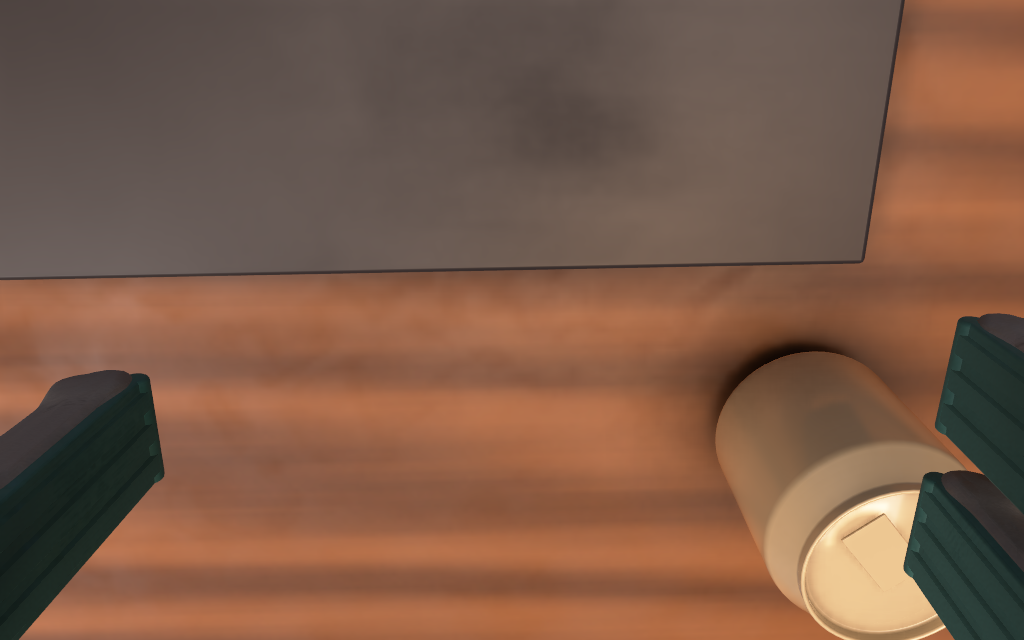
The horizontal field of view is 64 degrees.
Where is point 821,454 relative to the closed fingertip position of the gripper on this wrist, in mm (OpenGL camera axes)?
(86, -21, -110)

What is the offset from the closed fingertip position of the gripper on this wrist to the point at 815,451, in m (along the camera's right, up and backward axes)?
(0.085, -0.021, -0.113)

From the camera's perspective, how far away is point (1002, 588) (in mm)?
106

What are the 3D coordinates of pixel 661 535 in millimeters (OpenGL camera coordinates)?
(61, -88, -336)

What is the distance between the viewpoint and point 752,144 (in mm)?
260

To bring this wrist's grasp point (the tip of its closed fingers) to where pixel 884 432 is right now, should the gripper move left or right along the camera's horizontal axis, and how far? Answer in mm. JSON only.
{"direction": "right", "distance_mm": 105}

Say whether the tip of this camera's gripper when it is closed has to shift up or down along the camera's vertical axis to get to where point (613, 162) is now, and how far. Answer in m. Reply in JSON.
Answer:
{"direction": "up", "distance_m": 0.068}

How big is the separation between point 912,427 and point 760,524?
0.05 m

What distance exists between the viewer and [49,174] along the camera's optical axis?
261mm

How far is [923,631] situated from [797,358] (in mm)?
93

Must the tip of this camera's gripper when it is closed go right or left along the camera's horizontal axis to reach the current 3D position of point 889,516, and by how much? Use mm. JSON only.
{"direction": "right", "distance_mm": 101}

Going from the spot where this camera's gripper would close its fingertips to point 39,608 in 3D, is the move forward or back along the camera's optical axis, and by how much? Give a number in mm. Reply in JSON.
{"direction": "back", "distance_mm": 27}

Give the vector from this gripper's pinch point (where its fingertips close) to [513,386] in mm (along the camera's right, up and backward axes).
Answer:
(-3, -7, -180)

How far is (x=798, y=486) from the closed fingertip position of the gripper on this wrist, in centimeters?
13.8

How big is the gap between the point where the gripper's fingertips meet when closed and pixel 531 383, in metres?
0.18

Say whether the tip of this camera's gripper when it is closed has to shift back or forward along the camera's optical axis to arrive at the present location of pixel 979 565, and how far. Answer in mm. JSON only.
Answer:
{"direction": "back", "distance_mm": 18}

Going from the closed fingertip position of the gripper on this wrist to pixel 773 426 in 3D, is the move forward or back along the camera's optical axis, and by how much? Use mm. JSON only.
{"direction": "forward", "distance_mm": 135}

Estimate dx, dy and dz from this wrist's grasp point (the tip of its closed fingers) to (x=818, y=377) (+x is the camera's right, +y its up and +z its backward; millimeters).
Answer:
(98, -1, -145)

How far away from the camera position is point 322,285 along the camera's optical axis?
292 millimetres

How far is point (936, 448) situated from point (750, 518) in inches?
2.32
